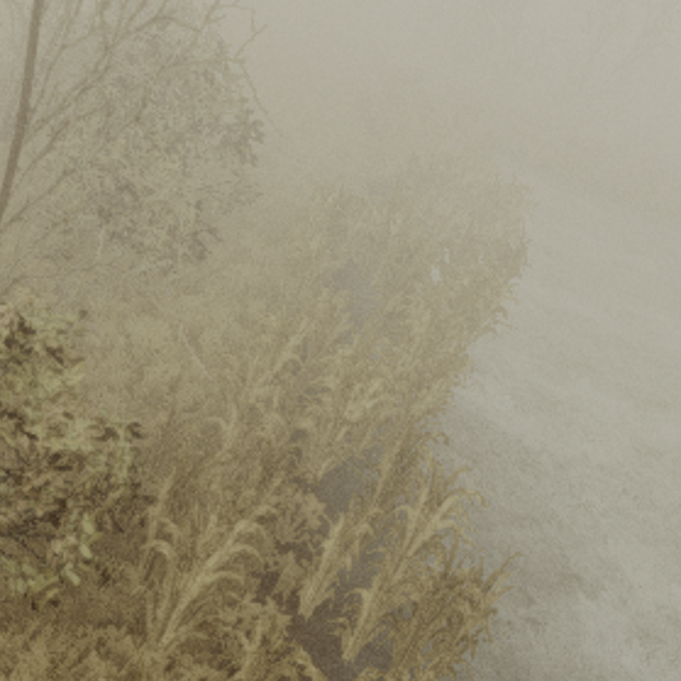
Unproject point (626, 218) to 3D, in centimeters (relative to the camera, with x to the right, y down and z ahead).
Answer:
(1182, -499, 3061)

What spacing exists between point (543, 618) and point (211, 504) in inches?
195

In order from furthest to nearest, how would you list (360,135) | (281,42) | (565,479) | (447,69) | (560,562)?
(447,69), (281,42), (360,135), (565,479), (560,562)

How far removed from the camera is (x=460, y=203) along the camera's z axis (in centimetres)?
1916

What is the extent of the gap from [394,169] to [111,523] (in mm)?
15231

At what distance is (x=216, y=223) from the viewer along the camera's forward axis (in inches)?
655

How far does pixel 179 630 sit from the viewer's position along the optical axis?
8289 millimetres

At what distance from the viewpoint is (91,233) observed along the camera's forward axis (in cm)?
1442

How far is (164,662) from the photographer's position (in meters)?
8.17

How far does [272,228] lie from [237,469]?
7.30 meters

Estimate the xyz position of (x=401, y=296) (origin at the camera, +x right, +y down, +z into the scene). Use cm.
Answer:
(118, -88, 1446)

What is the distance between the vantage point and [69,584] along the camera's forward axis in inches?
332

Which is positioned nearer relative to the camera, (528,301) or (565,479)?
(565,479)

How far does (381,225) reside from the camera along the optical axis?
16297mm

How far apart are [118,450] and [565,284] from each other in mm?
16020

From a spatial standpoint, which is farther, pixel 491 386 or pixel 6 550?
pixel 491 386

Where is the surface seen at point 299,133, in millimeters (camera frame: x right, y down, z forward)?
(-1189, -6252, 23042)

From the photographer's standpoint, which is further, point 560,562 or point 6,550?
point 560,562

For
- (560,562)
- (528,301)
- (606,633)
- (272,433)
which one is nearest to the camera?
(272,433)

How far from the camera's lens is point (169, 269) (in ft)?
45.6

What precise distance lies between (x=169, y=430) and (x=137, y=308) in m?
3.92

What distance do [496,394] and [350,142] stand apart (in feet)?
39.1

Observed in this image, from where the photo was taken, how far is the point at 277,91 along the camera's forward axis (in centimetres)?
2476
